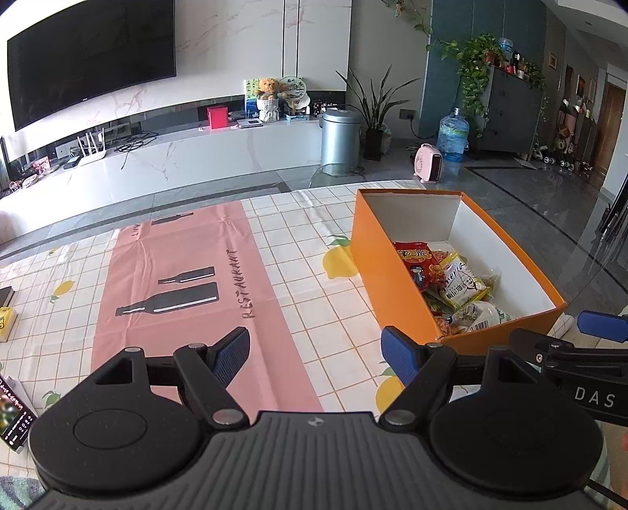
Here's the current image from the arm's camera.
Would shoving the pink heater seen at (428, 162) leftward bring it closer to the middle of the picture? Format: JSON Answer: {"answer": "yes"}
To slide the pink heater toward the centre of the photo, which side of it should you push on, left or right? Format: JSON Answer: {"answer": "right"}
